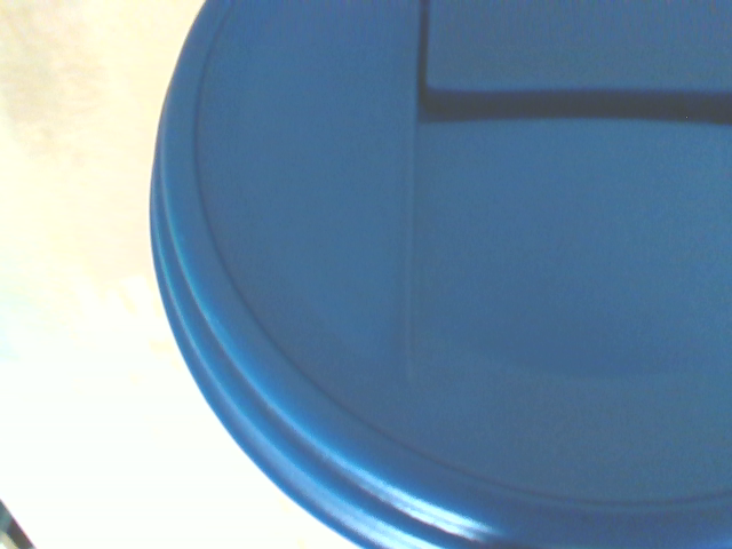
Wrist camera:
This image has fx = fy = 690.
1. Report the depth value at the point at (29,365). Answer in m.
~0.371 m
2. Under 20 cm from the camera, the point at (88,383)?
No
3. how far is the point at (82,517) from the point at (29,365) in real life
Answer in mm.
~127 mm
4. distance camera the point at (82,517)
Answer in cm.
~44.1 cm
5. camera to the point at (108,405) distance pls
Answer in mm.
~392 mm
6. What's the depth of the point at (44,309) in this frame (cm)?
~35.2 cm
